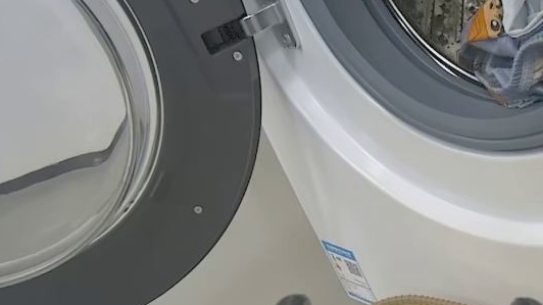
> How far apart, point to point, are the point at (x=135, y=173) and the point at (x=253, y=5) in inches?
7.0 in
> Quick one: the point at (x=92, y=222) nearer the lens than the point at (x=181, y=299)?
yes
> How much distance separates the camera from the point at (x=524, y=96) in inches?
13.4 in
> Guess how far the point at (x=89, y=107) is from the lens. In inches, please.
17.4 in
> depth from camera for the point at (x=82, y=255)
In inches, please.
18.6 in
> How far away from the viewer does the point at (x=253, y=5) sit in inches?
18.3 in
